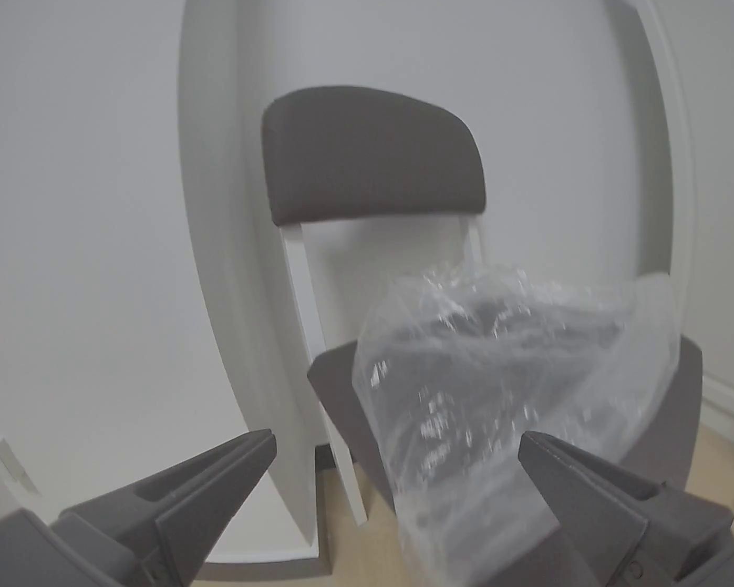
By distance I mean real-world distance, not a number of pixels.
Point (216,186) is how far from point (239,363)? Tell me briefly.
Around 22.7cm, point to point.
How far is it from point (231,110) over to point (592,157)? Tell me briefly.
Around 94.3cm, point to point.
Depth of point (452,196) from the viewer? Tell me briefly.
42.1cm from the camera.
Is point (231,110) farther from the camera than point (592,157), or is it the other way around? Tell me briefly.
point (592,157)
